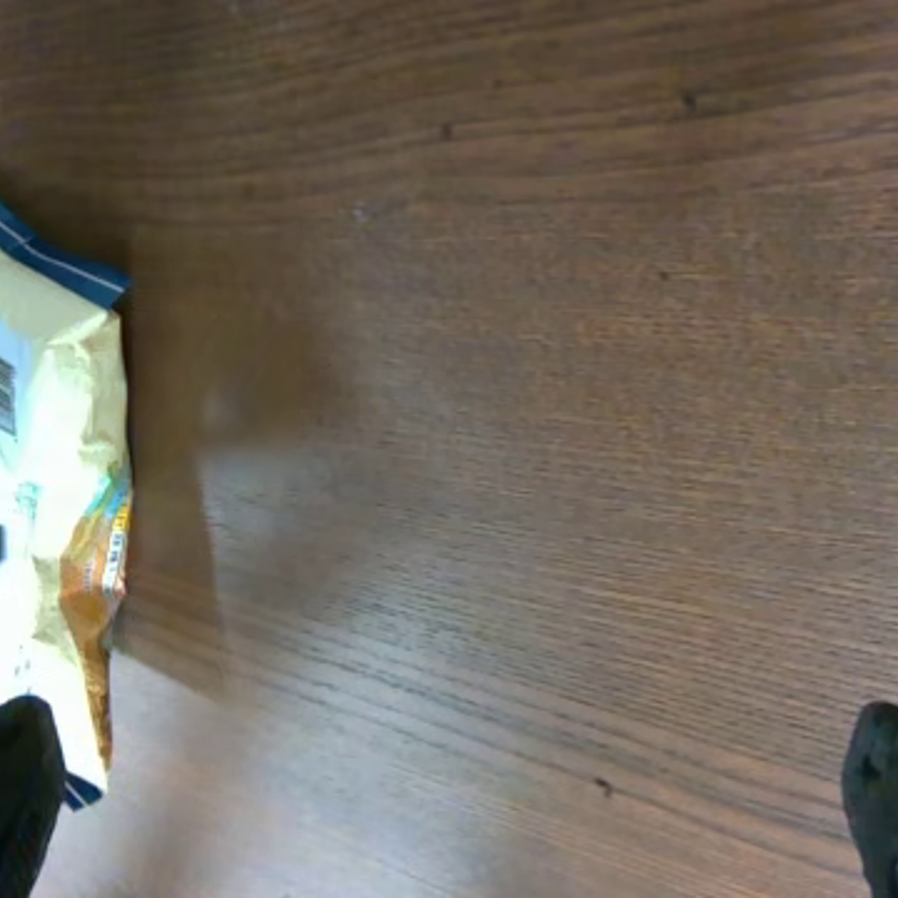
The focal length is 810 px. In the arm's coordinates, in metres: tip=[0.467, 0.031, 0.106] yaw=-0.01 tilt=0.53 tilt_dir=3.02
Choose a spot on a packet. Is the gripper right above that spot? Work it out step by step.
Packet: pixel (3, 303)
Spot straight below the gripper: (700, 444)
Error right in the image ≈ -0.230 m
Error up in the image ≈ 0.013 m
Image right, in the arm's axes = (cos(yaw), sin(yaw)) = (cos(-0.01), sin(-0.01)) = (1.000, -0.010)
Image up, in the arm's axes = (-sin(yaw), cos(yaw)) = (0.010, 1.000)
Move = error right × image right + error up × image up = -0.230 × (1.000, -0.010) + 0.013 × (0.010, 1.000) = (-0.230, 0.015) m
New position = tip + move = (0.467, 0.031) + (-0.230, 0.015) = (0.237, 0.046) m
Distance to move = √((-0.230)² + 0.015²) = 0.230 m
Lined up (within 0.02 m)? 0.230 ≥ 0.02, so no
